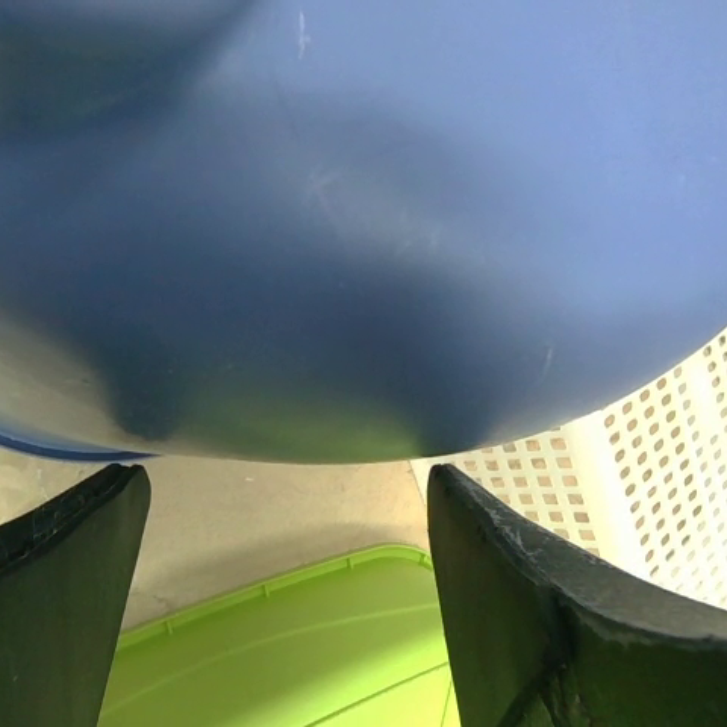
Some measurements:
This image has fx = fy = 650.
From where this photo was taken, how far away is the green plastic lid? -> Approximately 291 millimeters.
